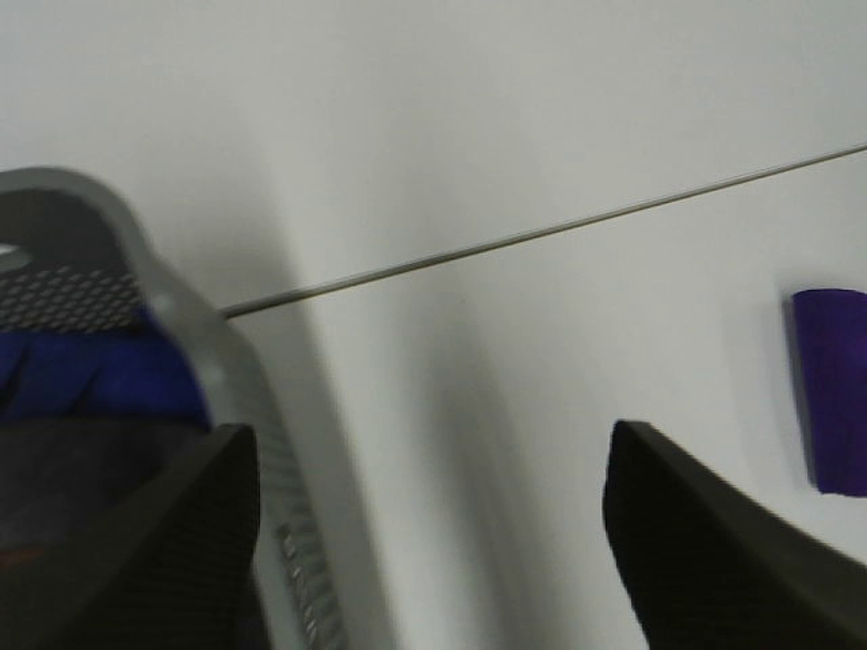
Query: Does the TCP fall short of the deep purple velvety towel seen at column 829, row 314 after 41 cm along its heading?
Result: No
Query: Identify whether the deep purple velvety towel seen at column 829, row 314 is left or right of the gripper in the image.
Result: Right
